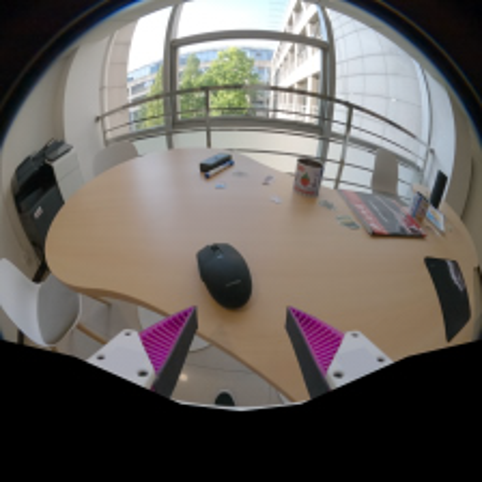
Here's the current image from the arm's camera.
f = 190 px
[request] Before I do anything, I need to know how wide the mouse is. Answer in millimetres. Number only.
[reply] 58
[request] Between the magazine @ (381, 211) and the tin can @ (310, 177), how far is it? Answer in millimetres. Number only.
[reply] 241
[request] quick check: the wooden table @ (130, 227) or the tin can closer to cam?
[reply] wooden table
